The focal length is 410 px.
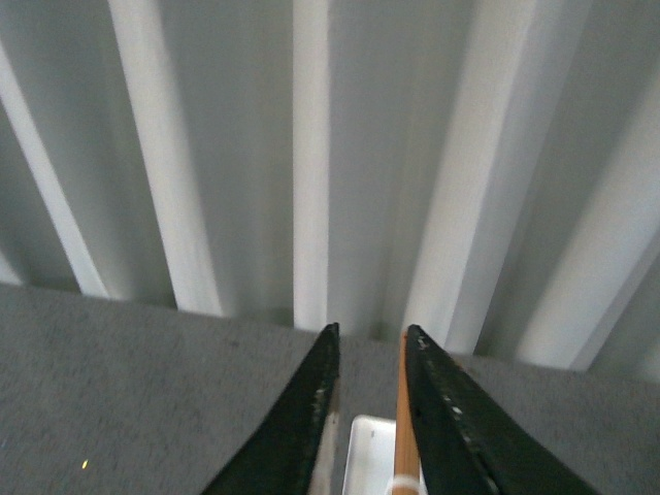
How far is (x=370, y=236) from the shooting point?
1.453ft

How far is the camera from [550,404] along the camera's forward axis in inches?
17.41

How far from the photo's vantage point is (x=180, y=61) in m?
0.35

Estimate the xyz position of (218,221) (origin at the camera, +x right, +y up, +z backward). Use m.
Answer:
(-0.121, 0.036, -0.450)

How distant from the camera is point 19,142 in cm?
46.2

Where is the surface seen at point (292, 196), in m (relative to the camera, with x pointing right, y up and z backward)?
(-0.038, 0.060, -0.430)

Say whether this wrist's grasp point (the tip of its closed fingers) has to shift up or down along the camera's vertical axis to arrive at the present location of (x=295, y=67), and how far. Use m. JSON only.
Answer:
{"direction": "up", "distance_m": 0.173}

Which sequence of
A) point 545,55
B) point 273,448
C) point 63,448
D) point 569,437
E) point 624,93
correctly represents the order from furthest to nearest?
point 569,437, point 63,448, point 624,93, point 545,55, point 273,448

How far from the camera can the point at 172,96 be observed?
362 mm

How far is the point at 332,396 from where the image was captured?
2.93 inches

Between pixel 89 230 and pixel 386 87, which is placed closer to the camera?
pixel 386 87

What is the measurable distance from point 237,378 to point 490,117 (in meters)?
0.36

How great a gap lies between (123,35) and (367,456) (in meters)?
0.42

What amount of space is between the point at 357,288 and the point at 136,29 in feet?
1.07

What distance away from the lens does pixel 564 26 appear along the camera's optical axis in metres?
0.29

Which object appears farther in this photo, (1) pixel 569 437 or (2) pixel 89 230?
(2) pixel 89 230

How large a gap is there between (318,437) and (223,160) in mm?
390

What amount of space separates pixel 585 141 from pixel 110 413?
0.52 meters

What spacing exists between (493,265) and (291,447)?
1.351 ft

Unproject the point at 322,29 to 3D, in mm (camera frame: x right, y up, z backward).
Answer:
(-5, 167, -305)

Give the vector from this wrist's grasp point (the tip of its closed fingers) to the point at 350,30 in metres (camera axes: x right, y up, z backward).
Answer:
(0.007, 0.192, -0.210)

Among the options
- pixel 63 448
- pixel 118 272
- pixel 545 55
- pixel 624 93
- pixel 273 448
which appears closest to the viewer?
pixel 273 448

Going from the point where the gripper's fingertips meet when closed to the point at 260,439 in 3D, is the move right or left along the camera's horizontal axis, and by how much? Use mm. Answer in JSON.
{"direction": "left", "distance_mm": 20}

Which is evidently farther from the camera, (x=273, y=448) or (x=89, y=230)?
(x=89, y=230)

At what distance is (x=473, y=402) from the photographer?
72mm

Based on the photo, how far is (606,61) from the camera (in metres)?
0.33

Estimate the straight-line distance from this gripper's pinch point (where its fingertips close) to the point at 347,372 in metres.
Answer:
0.38
